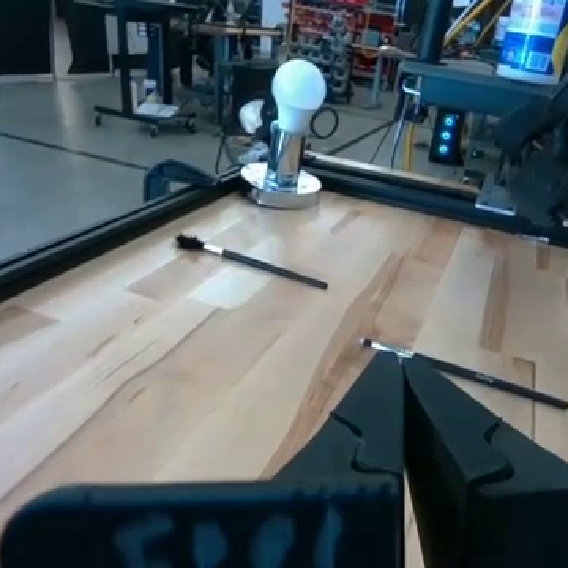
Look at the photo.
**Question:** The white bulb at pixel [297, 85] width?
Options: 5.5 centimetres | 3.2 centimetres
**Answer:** 5.5 centimetres

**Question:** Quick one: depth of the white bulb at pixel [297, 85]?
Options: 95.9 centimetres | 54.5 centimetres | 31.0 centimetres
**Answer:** 54.5 centimetres

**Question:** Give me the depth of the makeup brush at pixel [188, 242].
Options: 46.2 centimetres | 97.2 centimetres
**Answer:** 46.2 centimetres

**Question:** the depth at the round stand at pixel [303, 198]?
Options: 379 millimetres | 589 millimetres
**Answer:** 589 millimetres

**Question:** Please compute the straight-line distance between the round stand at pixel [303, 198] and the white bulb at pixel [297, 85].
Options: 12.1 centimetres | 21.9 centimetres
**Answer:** 12.1 centimetres

